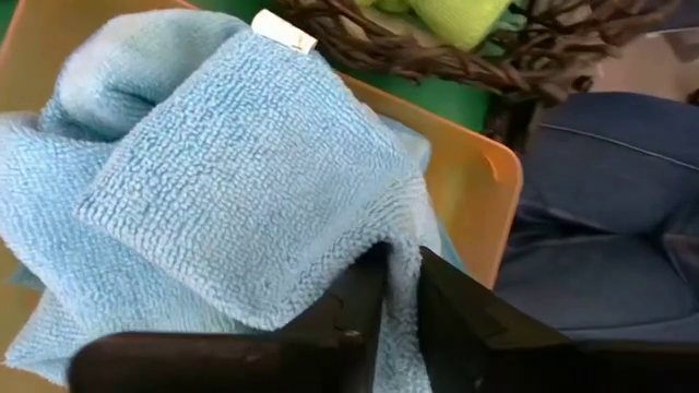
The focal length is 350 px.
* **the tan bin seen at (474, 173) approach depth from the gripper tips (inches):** 5.2
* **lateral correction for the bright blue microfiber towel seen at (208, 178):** left
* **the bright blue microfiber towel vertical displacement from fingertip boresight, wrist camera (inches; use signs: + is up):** +1.1
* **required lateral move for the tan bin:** right
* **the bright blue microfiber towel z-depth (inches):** 3.6
